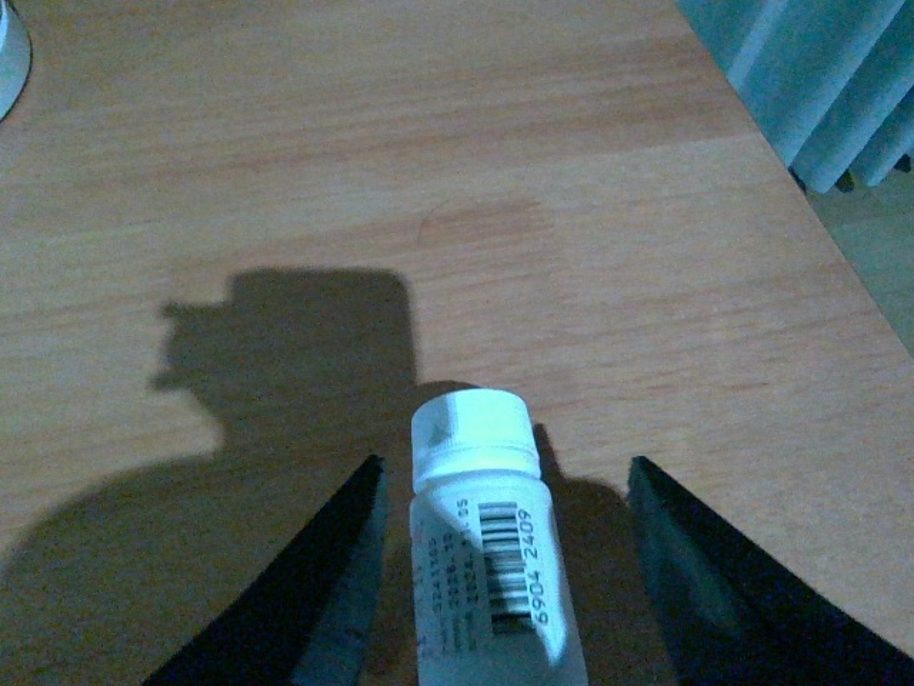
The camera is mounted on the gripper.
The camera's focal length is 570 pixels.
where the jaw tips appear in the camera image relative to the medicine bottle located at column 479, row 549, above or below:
above
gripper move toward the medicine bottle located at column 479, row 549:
left by 0.4 centimetres; down by 0.6 centimetres; back by 1.1 centimetres
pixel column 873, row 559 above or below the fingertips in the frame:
below
